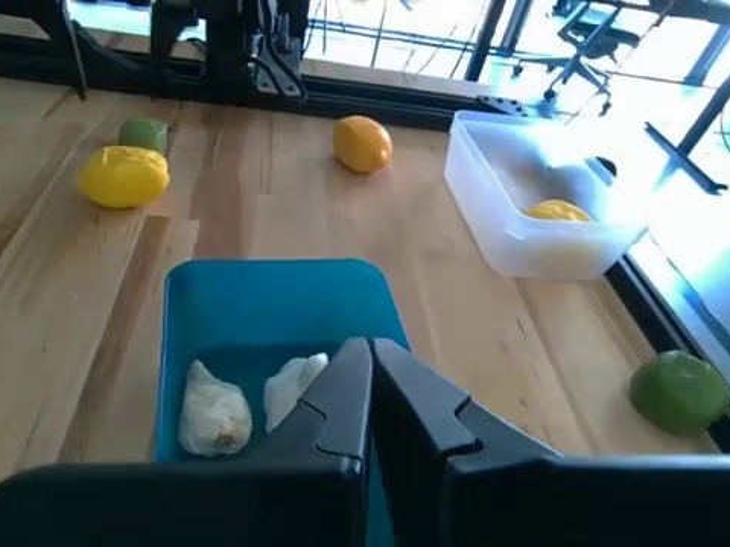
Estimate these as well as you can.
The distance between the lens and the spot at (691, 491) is 3.6cm.
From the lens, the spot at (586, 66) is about 325.6cm away.
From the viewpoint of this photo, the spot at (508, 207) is 39.4cm away.
